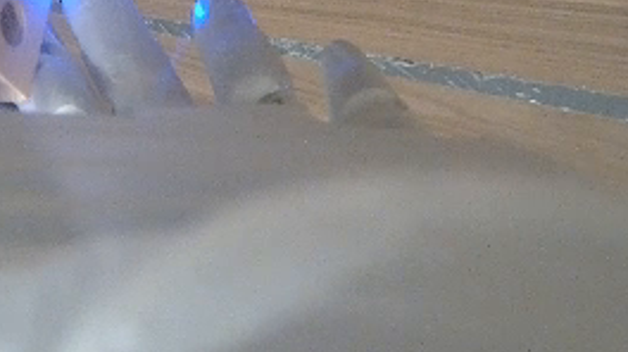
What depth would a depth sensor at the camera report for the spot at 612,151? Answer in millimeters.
283 mm.
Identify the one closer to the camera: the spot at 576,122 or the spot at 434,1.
The spot at 434,1.
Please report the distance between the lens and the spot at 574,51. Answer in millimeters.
227 mm.
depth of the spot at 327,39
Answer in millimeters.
273 mm.
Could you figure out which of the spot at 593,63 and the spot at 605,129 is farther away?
The spot at 605,129.
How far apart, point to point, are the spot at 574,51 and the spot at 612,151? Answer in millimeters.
73 mm.
